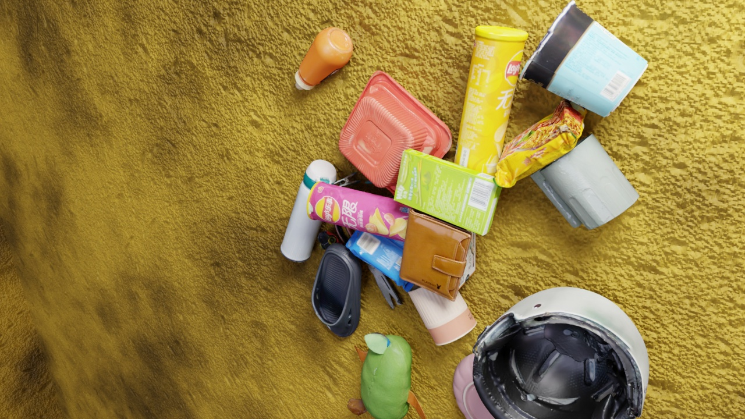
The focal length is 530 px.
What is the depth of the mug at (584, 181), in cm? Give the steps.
Opposite edges: (563, 155), (612, 219)
Real size across the view ~ 11.1 cm
Size in the image = sqrt((612 - 563)**2 + (219 - 155)**2) = 81 px
Depth = focal length * real size / size in the image = 530 * 11.1 / 81 = 72.6 cm
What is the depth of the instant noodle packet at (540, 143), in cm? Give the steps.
Opposite edges: (495, 182), (586, 111)
Real size across the view ~ 15.7 cm
Size in the image = sqrt((586 - 495)**2 + (182 - 111)**2) = 115 px
Depth = focal length * real size / size in the image = 530 * 15.7 / 115 = 72.4 cm
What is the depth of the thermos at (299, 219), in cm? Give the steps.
Opposite edges: (326, 160), (292, 261)
Real size across the view ~ 21.2 cm
Size in the image = sqrt((326 - 292)**2 + (261 - 160)**2) = 107 px
Depth = focal length * real size / size in the image = 530 * 21.2 / 107 = 105.0 cm
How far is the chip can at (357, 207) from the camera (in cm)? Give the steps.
Opposite edges: (308, 198), (407, 222)
Real size across the view ~ 17.6 cm
Size in the image = sqrt((407 - 308)**2 + (222 - 198)**2) = 102 px
Depth = focal length * real size / size in the image = 530 * 17.6 / 102 = 91.5 cm
